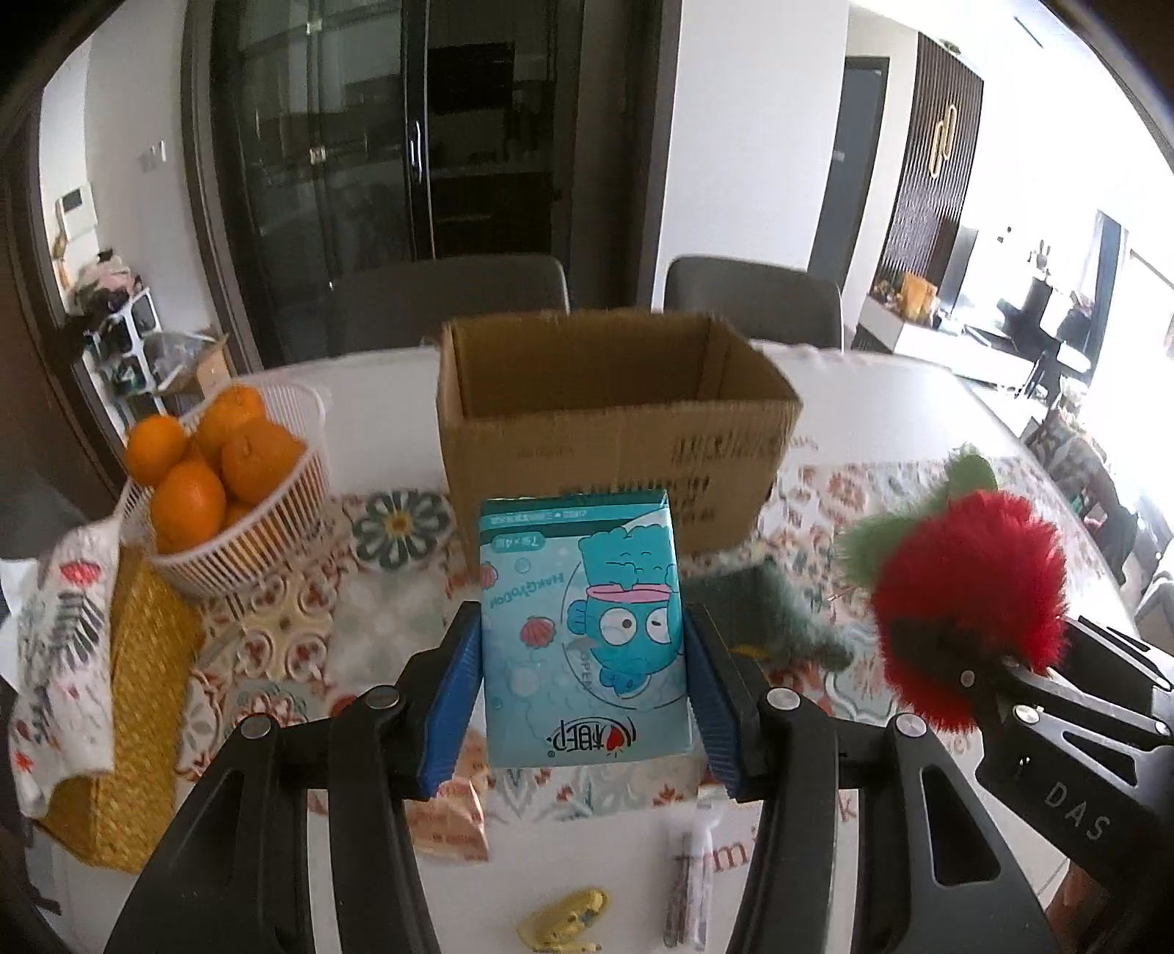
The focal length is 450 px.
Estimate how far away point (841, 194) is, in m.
2.227
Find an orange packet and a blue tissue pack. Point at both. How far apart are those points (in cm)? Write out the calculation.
Orange packet: pixel (448, 823), depth ≈ 19.9 cm
Blue tissue pack: pixel (584, 624), depth ≈ 10.5 cm
Gap in the image plane ≈ 17.1 cm
Depth gap = 19.9 - 10.5 = 9.4 cm
Straight-line distance = sqrt(gap in the image plane^2 + depth gap^2) = sqrt(17.1^2 + 9.4^2) = 19.5 cm
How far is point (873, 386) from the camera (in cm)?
61.2
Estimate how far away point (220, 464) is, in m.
0.283
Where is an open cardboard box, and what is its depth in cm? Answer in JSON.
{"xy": [610, 434], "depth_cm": 25.1}
